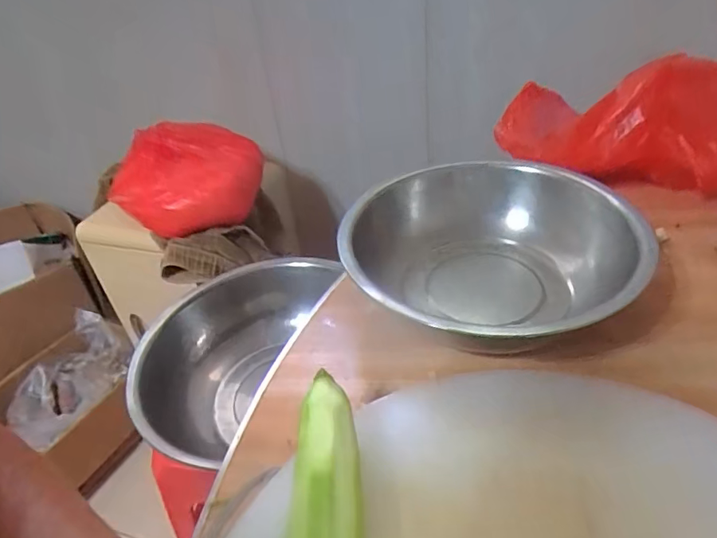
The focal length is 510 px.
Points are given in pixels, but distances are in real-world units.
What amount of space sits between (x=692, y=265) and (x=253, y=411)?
0.452m

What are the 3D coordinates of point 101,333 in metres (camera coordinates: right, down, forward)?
(-0.655, 0.166, 1.297)

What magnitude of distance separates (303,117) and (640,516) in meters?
0.703

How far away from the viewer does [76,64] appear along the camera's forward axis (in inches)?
44.83

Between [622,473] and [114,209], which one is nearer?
[622,473]

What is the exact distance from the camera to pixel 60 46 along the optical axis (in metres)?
1.131

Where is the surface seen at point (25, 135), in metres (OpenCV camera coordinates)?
(-0.865, -0.346, 1.320)

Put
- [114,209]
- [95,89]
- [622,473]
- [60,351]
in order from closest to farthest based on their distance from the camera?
[622,473] < [114,209] < [95,89] < [60,351]

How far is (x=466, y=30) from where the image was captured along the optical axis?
1.720 feet

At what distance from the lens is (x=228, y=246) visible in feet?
2.773

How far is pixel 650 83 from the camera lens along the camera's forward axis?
513 millimetres

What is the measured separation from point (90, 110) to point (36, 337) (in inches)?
22.81

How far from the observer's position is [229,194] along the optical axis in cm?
86.8

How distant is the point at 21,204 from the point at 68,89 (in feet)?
1.447

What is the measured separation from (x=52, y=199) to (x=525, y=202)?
52.24 inches

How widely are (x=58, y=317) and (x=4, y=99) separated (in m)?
0.563

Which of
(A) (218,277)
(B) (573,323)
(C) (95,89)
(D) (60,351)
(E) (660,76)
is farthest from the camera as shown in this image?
(D) (60,351)

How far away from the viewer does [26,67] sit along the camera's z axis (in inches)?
47.39

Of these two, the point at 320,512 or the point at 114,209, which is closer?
the point at 320,512

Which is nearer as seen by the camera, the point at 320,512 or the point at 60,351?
the point at 320,512

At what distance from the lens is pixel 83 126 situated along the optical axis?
123.6cm

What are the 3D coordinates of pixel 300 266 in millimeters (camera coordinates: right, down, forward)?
(-94, -5, 831)

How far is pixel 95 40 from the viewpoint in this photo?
3.546ft
